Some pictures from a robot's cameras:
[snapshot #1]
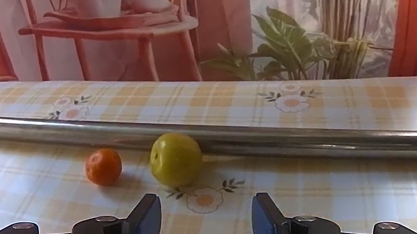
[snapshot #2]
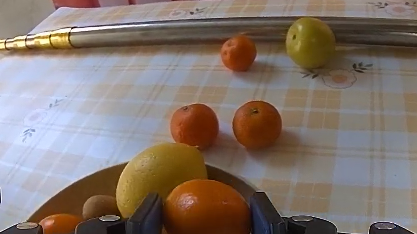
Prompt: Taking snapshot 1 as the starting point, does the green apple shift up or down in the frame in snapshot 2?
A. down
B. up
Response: B.

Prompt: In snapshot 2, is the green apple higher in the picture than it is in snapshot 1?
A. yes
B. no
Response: A.

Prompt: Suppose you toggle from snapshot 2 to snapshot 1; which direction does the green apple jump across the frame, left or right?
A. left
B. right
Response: A.

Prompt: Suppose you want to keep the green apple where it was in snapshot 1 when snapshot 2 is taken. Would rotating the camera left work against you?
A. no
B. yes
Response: B.

